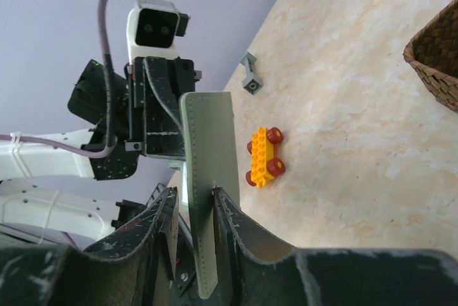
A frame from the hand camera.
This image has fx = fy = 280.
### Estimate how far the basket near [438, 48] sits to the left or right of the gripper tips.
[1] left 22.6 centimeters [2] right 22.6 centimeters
[2] right 22.6 centimeters

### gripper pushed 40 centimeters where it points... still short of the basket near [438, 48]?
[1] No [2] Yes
[1] No

